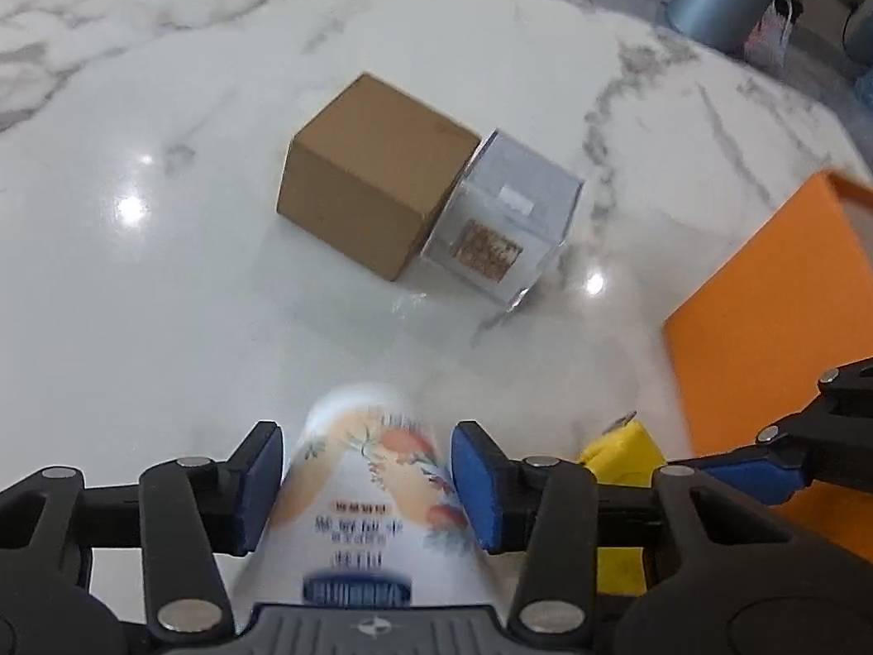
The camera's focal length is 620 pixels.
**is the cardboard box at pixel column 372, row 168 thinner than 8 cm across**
Yes.

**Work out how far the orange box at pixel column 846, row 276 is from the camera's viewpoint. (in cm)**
Roughly 17.3 cm from the viewpoint.

